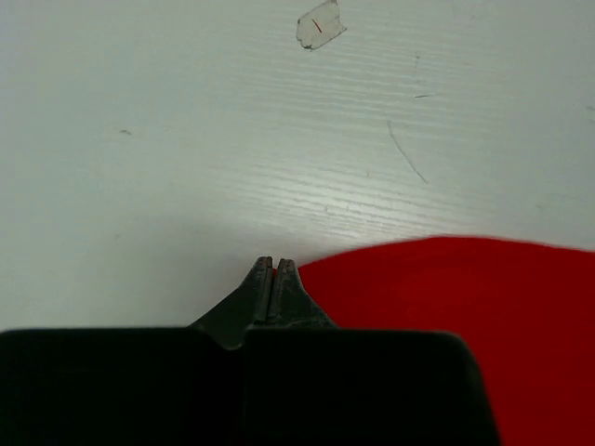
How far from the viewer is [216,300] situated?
0.19 meters

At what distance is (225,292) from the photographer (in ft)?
0.64

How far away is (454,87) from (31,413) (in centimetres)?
21.9

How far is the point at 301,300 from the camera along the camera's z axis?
9.8 centimetres

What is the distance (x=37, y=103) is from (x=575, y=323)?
1.027ft

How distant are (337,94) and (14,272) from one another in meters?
0.20

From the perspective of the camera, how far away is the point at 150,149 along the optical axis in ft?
0.65

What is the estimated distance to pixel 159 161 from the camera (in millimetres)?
198

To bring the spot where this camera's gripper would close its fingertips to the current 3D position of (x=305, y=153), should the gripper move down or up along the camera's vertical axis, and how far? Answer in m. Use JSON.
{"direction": "up", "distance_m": 0.056}

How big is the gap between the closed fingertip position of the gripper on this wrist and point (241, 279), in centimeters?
5.0

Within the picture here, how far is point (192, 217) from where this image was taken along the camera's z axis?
7.71 inches

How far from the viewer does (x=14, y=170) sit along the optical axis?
19.9cm

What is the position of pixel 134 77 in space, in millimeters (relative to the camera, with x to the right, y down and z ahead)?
(-86, -82, 200)

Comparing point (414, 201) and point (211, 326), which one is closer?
point (211, 326)

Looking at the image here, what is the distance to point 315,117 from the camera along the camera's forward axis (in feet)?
0.65

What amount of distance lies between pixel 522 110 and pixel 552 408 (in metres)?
0.16

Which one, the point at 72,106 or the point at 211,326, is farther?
the point at 72,106

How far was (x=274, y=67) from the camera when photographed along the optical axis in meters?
0.20

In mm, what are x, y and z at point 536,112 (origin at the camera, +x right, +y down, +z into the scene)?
(133, -61, 194)

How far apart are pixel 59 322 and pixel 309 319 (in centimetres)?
17.2

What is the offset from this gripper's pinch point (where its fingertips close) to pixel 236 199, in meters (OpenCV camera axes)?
(-0.023, -0.031, 0.046)

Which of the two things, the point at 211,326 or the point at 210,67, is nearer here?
the point at 211,326

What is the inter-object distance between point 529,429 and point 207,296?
0.595ft

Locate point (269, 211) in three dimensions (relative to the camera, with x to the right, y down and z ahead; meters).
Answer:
(-0.011, -0.008, 0.195)

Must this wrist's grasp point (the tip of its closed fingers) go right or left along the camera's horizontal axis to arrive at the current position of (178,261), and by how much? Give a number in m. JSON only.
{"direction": "left", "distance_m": 0.055}
